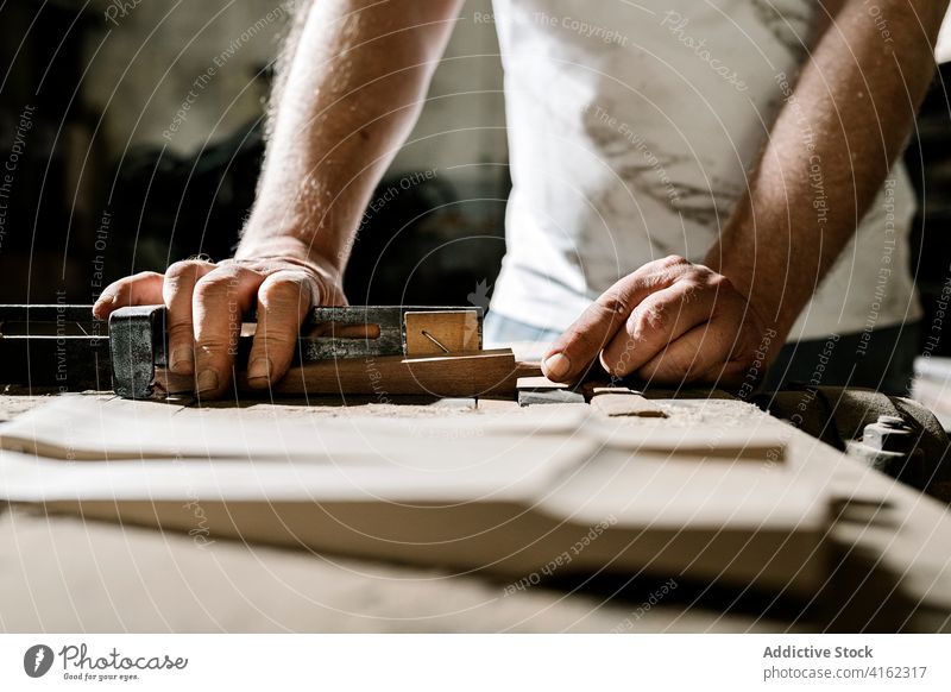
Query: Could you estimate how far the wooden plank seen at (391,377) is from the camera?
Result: ~37.3 centimeters
